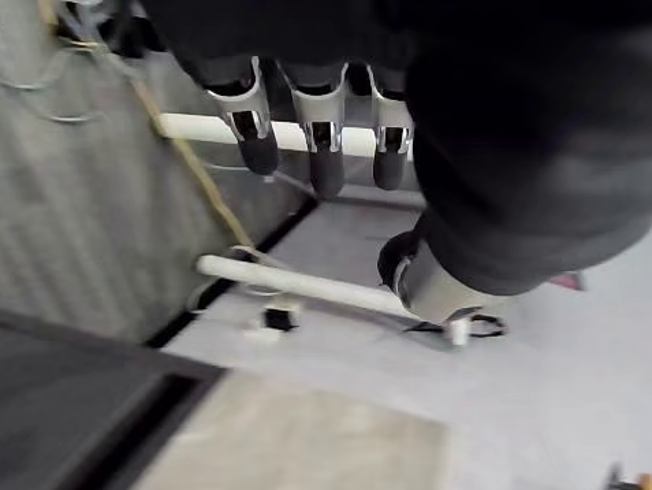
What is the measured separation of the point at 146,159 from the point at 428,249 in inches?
35.96

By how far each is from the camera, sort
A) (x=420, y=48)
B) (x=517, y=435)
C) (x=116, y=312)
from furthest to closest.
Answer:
(x=116, y=312)
(x=517, y=435)
(x=420, y=48)

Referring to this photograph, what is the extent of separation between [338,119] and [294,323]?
882 mm

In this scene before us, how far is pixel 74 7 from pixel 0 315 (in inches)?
24.56

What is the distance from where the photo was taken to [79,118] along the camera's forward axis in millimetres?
791

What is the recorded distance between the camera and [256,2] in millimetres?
74

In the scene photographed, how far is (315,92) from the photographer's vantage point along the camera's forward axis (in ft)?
0.467

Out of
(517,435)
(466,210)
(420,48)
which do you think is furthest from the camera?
(517,435)

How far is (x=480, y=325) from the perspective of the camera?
3.001 feet

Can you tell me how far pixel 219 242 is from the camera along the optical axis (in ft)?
3.758

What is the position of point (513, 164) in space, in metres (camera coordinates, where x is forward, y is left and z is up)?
(0.066, -0.031, 0.013)

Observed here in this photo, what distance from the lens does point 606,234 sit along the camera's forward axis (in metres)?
0.078

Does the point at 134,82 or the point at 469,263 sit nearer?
the point at 469,263

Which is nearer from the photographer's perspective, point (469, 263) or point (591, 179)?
point (591, 179)

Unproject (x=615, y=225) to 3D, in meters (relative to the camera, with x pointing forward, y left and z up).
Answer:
(0.074, -0.056, 0.004)

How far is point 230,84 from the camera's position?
0.422 feet

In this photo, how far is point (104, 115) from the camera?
83.0 centimetres

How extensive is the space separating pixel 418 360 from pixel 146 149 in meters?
0.725

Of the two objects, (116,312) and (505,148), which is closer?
(505,148)

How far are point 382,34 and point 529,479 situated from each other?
30.56 inches

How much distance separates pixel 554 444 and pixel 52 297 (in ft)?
3.017

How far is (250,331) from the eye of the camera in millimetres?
1001

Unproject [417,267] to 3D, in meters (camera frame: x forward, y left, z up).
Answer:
(0.136, -0.031, -0.008)
